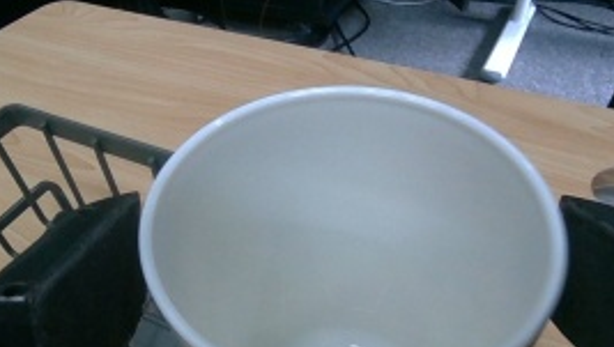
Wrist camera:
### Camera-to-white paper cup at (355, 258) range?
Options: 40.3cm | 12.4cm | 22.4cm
12.4cm

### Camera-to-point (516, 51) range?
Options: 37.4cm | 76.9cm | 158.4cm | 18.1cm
158.4cm

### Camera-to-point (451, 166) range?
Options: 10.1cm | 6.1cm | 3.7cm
10.1cm

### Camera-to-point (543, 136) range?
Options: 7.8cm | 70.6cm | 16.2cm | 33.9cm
33.9cm

